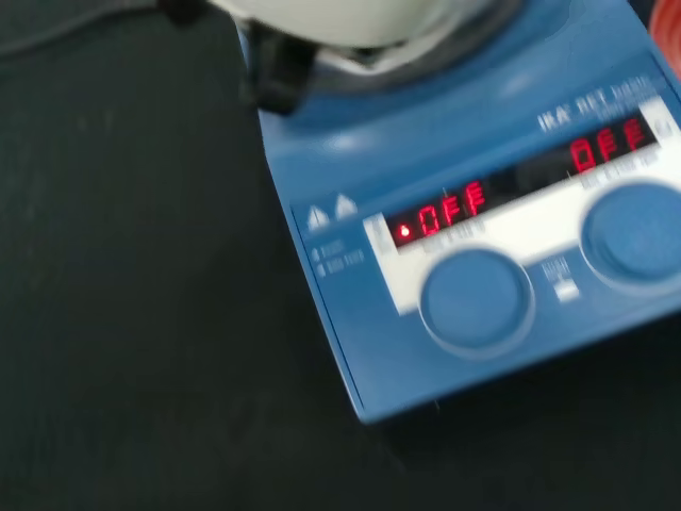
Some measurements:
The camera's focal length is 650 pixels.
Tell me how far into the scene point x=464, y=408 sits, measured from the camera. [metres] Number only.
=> 0.253
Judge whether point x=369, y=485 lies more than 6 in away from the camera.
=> yes
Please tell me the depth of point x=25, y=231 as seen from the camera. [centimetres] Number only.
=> 38.2
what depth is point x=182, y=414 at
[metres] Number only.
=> 0.289
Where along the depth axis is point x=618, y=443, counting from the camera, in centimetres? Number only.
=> 23.2
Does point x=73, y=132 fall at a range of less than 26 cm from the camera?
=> no
